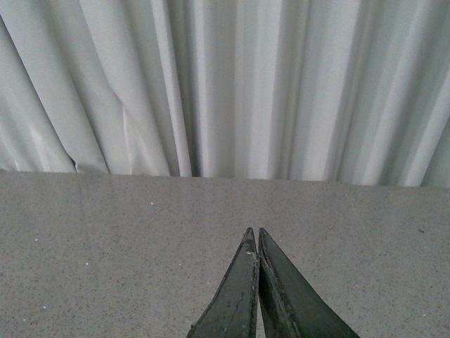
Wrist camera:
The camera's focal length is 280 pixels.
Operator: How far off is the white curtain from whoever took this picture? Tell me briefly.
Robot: Roughly 60.4 centimetres from the viewpoint.
